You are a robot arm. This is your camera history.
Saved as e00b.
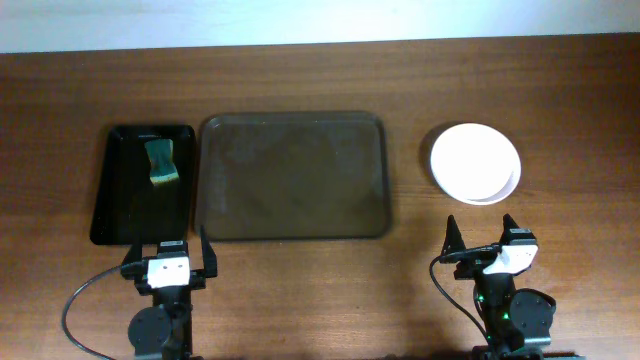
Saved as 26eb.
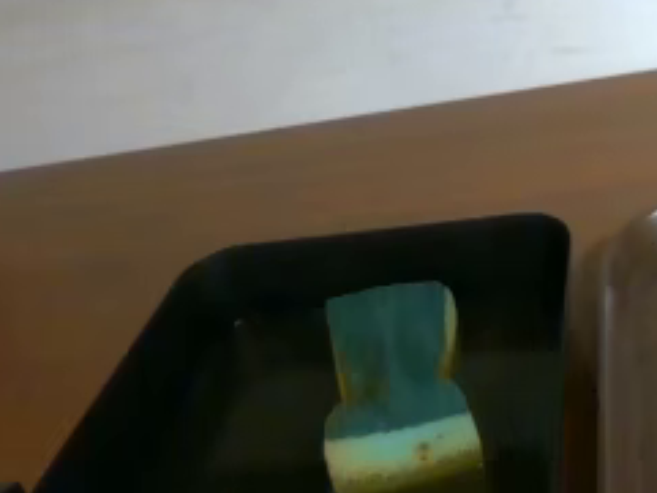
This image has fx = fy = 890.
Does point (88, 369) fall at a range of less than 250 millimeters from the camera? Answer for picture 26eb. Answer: No.
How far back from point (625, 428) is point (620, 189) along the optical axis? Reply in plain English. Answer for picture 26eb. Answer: The offset in depth of point (620, 189) relative to point (625, 428) is 151 millimeters.
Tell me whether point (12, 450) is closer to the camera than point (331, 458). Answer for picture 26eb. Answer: No.
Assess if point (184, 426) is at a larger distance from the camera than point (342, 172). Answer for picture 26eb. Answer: No.
